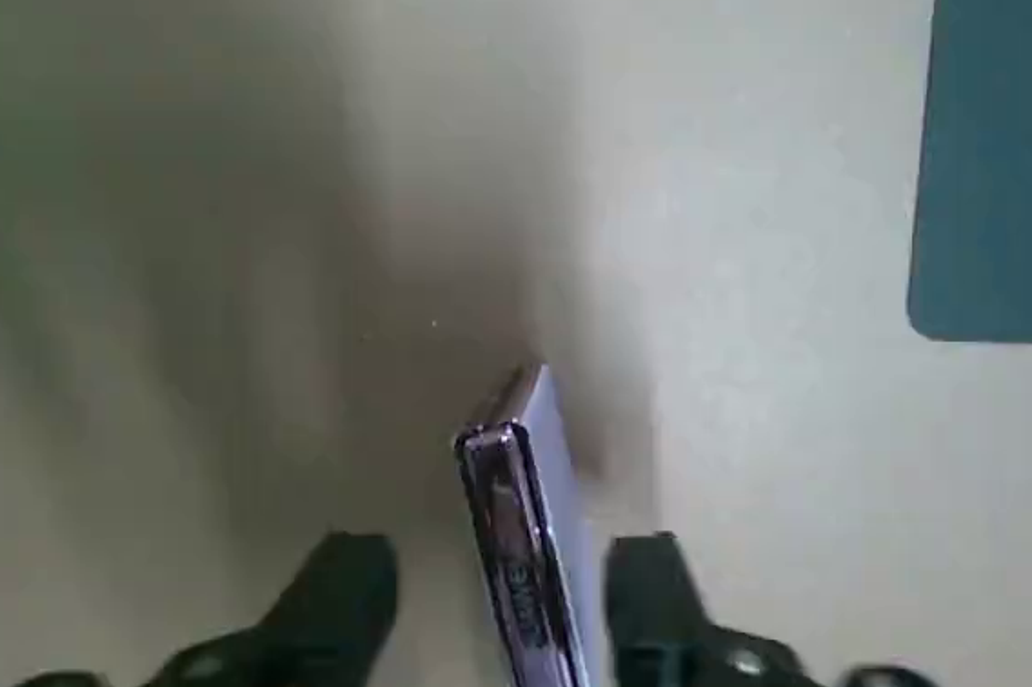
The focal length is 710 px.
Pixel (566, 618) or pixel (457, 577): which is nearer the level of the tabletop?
pixel (457, 577)
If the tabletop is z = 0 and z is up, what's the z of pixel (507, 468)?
8.7 cm
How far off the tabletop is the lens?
21.9 cm
